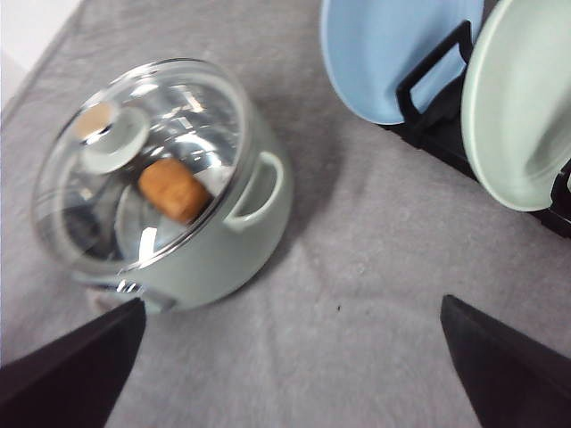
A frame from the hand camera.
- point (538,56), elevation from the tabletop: 4.1 in
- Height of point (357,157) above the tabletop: 0.0 in
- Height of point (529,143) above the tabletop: 1.9 in
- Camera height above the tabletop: 15.4 in
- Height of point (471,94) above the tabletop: 5.7 in
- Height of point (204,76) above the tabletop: 5.2 in
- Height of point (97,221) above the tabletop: 3.3 in
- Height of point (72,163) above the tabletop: 4.9 in
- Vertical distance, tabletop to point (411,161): 0.0 in
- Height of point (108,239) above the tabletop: 2.8 in
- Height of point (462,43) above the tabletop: 2.1 in
